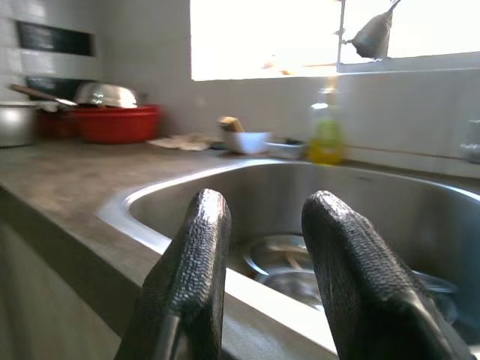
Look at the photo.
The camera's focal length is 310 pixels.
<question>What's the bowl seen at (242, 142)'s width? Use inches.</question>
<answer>Looks like 2.2 inches.</answer>
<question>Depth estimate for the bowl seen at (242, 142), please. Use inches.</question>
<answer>Approximately 29.0 inches.</answer>
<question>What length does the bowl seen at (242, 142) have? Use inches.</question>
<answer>Looks like 4.1 inches.</answer>
